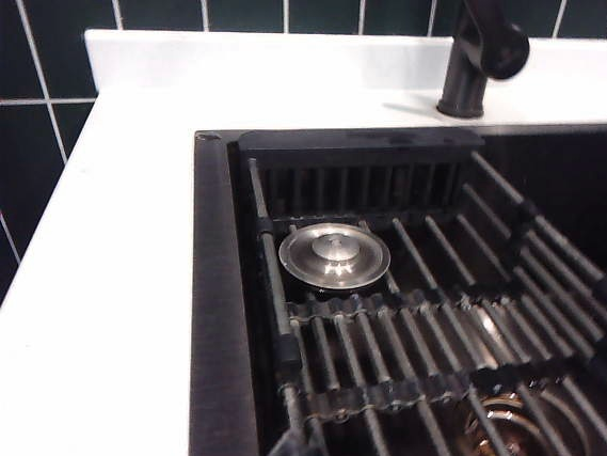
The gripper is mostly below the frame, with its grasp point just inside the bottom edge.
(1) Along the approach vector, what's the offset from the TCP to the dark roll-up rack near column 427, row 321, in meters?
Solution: Still 0.211 meters.
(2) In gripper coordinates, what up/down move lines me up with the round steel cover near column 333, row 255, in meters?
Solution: It's 0.096 meters down in the gripper's frame.
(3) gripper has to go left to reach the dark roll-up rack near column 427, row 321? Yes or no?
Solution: No
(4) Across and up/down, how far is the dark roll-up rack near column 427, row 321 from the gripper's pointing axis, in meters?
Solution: It's 0.061 meters to the right and 0.125 meters down.
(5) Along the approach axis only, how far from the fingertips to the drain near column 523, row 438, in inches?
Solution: About 10.0 inches along the axis.
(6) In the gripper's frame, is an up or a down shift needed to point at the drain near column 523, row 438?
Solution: To aim directly at the drain near column 523, row 438, the end effector must shift, in its own frame, down.
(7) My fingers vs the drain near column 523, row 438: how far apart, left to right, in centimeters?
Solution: Looks like 16.9 centimeters to the right.
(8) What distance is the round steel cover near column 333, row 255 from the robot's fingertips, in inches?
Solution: It measures 10.7 inches.
